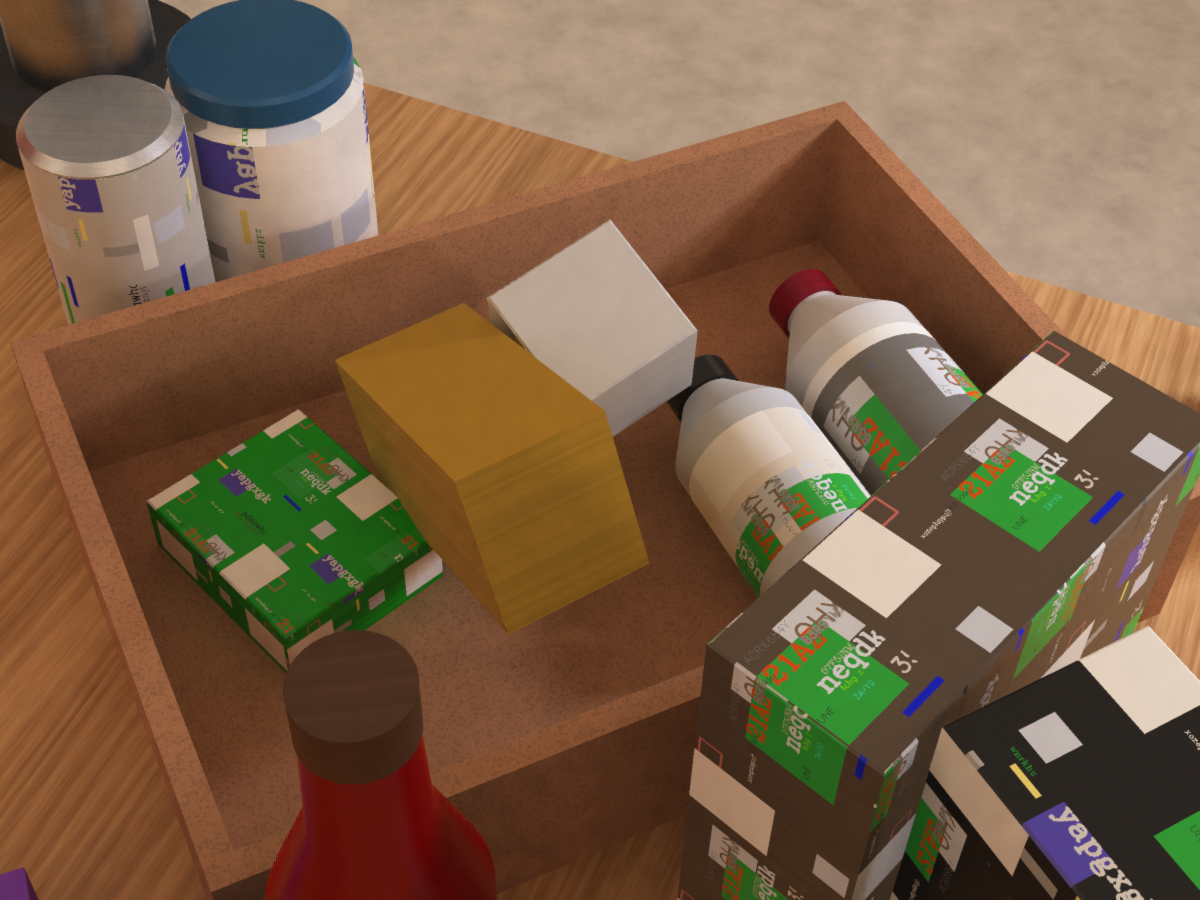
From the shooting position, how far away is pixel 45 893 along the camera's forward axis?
598 mm

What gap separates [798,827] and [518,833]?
15.3cm

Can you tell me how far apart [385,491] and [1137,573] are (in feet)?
0.982

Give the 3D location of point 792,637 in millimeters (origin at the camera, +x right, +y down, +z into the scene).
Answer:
(48, 47, 434)

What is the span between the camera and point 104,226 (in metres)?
0.693

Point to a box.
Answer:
[294,538]

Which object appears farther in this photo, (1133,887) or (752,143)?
(752,143)

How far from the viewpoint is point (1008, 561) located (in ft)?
1.482

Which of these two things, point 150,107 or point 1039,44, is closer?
point 150,107

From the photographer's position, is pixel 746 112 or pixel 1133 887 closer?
pixel 1133 887

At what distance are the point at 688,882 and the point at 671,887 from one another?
0.296 ft

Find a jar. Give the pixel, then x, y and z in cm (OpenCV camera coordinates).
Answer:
[273,132], at (-13.7, -13.3, 72.6)

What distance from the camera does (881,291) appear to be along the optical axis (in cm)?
79.4

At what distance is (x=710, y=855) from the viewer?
0.497 m

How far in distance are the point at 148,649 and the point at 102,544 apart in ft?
0.166

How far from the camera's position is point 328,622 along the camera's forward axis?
65.0cm

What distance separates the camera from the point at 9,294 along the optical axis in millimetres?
801

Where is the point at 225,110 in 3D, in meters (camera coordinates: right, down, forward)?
(-0.155, -0.141, 0.717)

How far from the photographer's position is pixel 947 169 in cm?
189.7
